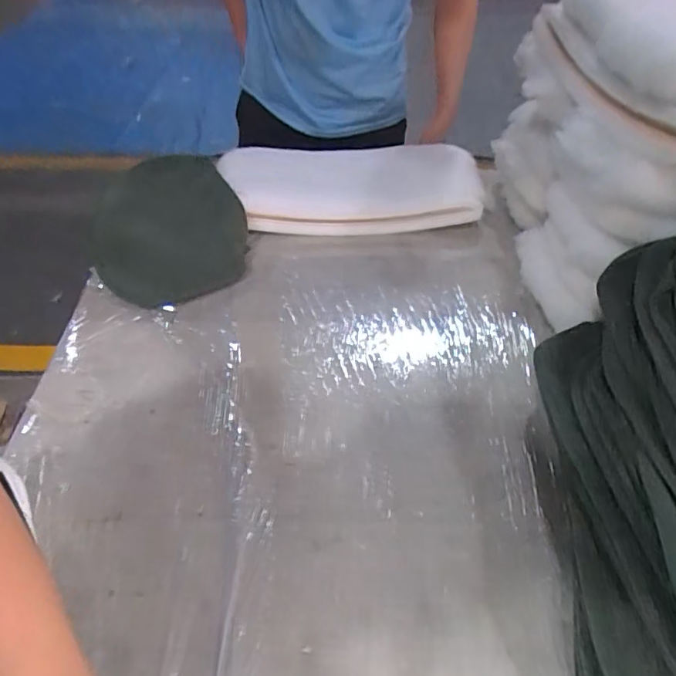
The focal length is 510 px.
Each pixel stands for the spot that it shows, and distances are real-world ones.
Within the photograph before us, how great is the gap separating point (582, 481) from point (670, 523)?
8.9cm

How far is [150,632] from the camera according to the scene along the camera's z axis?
47.2 cm

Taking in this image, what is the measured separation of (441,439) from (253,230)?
0.496 metres

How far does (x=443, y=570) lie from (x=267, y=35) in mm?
924

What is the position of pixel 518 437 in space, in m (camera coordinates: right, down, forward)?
(0.216, 0.119, 0.611)

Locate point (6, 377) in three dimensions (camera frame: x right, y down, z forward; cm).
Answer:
(-105.0, 12.6, 161.2)

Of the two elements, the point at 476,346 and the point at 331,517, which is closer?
the point at 331,517

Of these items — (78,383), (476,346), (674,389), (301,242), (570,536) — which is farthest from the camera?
(301,242)

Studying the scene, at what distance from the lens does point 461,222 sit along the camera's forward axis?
2.876 ft

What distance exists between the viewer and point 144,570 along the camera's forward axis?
0.508 metres

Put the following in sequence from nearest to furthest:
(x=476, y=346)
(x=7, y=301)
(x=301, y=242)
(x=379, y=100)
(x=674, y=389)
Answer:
1. (x=674, y=389)
2. (x=476, y=346)
3. (x=301, y=242)
4. (x=379, y=100)
5. (x=7, y=301)

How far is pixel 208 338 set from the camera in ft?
2.309

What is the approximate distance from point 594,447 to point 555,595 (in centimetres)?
14.9

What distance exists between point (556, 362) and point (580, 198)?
20.8cm

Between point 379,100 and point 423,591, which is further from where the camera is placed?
point 379,100

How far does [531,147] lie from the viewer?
2.686ft

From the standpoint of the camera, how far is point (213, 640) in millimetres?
471

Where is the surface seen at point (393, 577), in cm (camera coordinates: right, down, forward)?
(5.5, 24.0, 51.0)

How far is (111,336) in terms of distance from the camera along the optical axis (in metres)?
0.731

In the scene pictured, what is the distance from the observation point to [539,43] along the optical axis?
0.745m

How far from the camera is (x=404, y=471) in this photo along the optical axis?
593 millimetres

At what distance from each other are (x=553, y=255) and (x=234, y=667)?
0.624 meters

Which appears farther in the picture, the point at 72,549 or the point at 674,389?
the point at 72,549
